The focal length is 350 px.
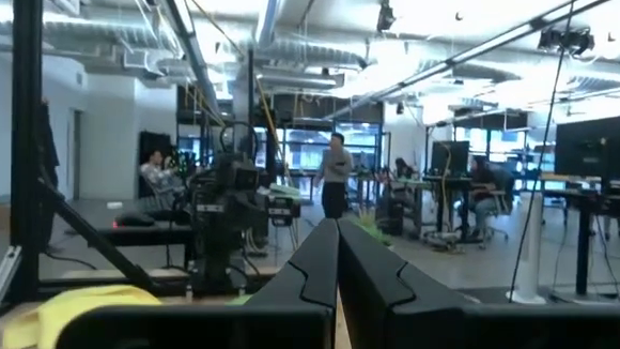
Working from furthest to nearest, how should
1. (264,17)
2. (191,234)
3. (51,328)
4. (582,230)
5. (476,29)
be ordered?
(476,29)
(264,17)
(582,230)
(191,234)
(51,328)

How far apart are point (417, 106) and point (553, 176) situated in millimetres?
2458

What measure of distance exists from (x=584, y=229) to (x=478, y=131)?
7.835 ft

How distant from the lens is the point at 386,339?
0.209 ft

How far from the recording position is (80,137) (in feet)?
15.33

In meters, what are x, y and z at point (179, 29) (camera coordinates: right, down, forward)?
(-1.293, -1.430, 3.395)

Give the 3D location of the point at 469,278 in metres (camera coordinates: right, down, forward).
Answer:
(1.480, 0.965, 3.214)

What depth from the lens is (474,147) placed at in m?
4.87

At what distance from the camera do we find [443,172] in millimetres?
4389

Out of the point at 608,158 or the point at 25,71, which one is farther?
the point at 608,158

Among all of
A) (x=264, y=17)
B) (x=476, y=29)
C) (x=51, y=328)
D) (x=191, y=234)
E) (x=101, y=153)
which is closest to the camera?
(x=51, y=328)

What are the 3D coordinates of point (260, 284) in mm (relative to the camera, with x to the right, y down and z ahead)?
(-108, 238, 755)

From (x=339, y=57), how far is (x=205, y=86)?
1.68 metres

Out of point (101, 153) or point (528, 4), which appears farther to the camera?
point (101, 153)

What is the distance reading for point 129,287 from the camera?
2.114ft

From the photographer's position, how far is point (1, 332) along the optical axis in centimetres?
54.2

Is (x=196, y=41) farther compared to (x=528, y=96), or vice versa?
(x=528, y=96)

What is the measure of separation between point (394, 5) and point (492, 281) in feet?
9.57

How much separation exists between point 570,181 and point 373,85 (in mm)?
2750

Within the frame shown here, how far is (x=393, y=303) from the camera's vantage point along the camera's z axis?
0.06 meters

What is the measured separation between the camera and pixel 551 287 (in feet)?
9.26

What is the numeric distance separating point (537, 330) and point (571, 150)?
128.51 inches

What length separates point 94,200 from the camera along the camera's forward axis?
4612mm
